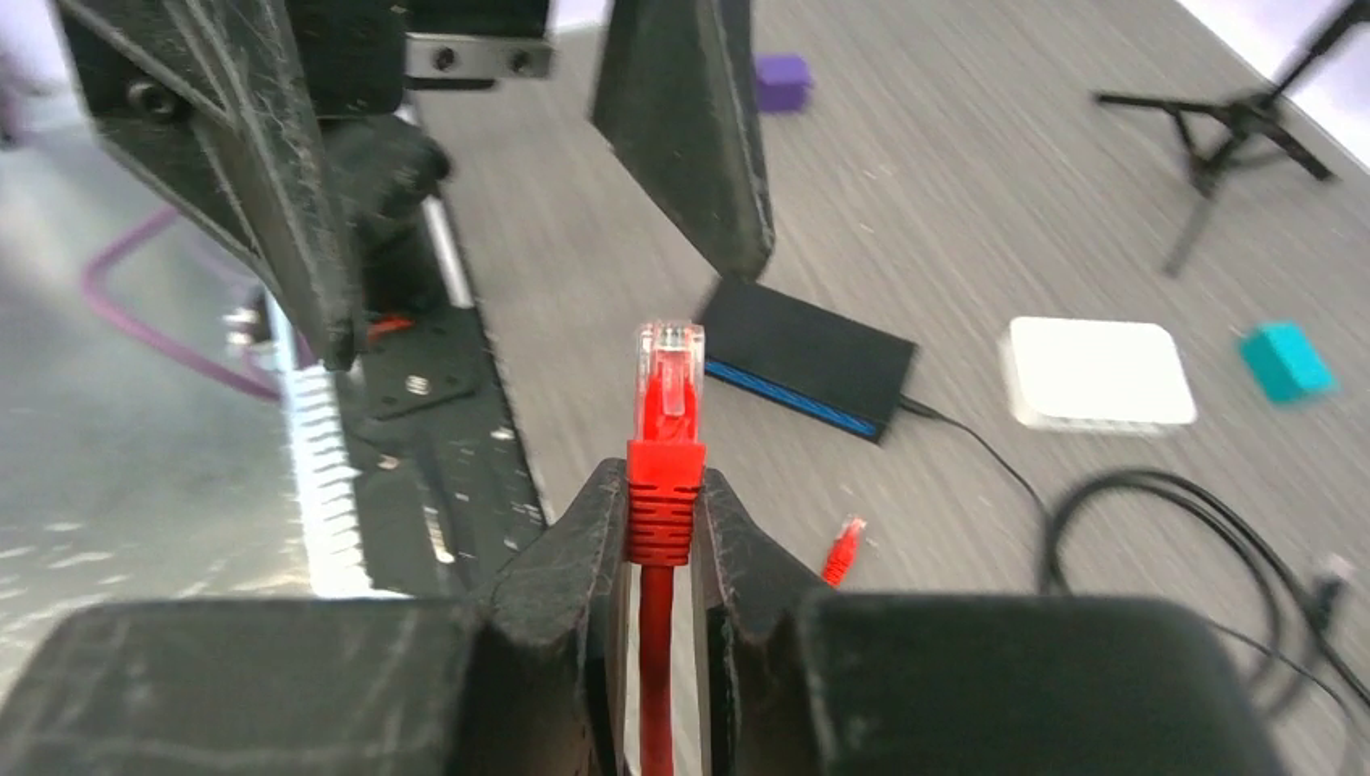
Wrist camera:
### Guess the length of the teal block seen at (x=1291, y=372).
54mm

